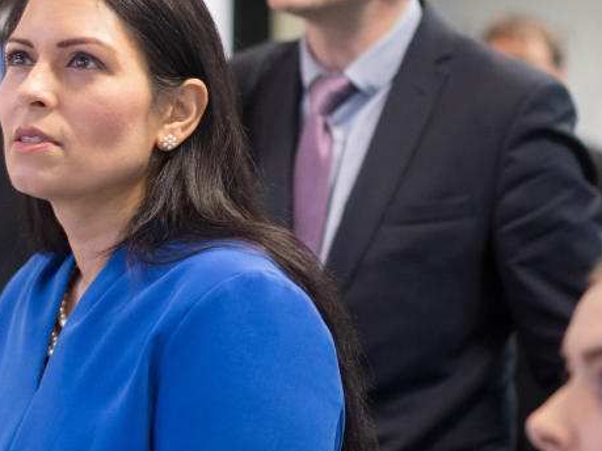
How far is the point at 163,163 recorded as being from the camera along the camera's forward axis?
129 centimetres

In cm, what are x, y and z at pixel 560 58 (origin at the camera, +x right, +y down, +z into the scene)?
(78, -50, 368)

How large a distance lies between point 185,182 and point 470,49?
2.24 feet

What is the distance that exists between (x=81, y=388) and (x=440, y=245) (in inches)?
26.0

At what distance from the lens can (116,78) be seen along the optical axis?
1226 mm

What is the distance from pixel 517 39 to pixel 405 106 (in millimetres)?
1724

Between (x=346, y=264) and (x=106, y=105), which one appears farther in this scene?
(x=346, y=264)

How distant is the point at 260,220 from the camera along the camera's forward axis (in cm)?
131

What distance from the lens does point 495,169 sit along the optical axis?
1.68 metres

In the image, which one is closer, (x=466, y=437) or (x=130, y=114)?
(x=130, y=114)

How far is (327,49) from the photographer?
6.03 ft

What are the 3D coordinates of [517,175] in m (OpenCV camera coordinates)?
(0.29, -0.07, 1.67)

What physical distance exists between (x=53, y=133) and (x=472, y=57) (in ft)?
2.53

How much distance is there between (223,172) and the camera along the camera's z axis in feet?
4.28

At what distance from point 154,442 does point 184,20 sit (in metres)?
0.44

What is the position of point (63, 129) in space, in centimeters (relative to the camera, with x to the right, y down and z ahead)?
(-23, -9, 121)

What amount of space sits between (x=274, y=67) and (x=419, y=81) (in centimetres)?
26

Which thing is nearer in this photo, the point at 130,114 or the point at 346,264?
the point at 130,114

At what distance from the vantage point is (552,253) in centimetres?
164

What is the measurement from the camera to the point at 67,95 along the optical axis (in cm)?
122

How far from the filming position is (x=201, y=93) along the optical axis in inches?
50.9
